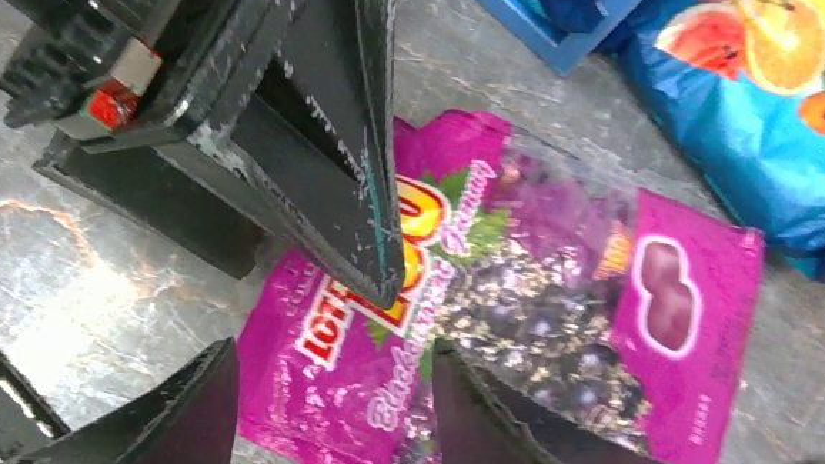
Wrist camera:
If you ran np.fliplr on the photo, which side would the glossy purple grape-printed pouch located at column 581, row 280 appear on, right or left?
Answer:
left
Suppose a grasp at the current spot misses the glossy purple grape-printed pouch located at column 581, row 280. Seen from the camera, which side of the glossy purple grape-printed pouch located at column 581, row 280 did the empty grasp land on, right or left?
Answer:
left
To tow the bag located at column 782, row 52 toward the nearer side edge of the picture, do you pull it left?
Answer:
no
